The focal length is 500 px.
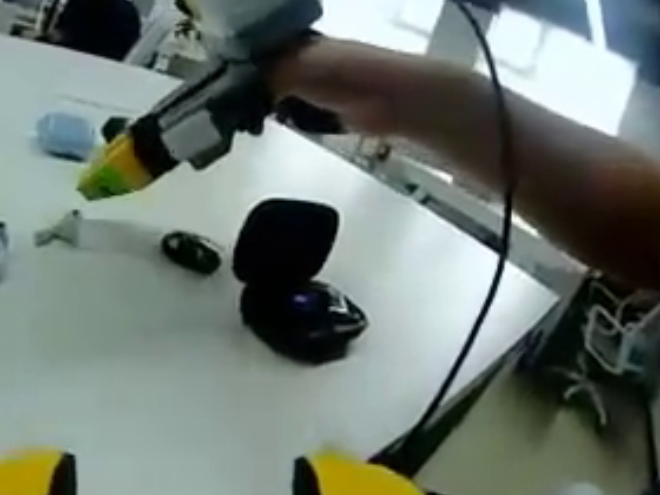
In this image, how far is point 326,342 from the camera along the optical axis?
281 mm

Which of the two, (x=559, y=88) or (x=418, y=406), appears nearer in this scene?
(x=418, y=406)

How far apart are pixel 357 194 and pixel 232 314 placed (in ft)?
1.836

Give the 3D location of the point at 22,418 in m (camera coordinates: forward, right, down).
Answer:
(0.139, -0.101, 0.061)

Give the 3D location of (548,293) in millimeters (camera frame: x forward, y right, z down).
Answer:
(875, 418, 87)

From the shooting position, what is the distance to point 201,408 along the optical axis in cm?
19.6

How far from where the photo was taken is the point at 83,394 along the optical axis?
16.6 cm

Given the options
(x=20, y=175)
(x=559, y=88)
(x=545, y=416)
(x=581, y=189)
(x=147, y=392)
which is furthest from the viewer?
(x=559, y=88)

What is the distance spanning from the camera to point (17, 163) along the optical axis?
0.319 m

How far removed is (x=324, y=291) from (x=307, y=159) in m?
0.630

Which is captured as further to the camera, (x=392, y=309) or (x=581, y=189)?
(x=392, y=309)

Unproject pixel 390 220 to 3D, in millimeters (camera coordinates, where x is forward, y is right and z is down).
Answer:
(759, 93, -40)

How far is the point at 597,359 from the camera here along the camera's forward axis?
8.845 ft

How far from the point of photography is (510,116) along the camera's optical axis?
274 mm

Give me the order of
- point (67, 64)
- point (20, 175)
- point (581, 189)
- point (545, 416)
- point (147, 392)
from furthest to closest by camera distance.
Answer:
point (545, 416) > point (67, 64) > point (20, 175) > point (581, 189) > point (147, 392)

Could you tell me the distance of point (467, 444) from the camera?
6.139 feet

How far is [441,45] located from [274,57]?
5365 millimetres

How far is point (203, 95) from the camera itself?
267 mm

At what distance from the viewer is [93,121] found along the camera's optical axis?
52.2 cm

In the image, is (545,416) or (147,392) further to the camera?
(545,416)

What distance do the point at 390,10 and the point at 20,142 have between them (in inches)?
223.54

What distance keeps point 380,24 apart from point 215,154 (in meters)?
5.686

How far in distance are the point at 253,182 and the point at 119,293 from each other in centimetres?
36.0
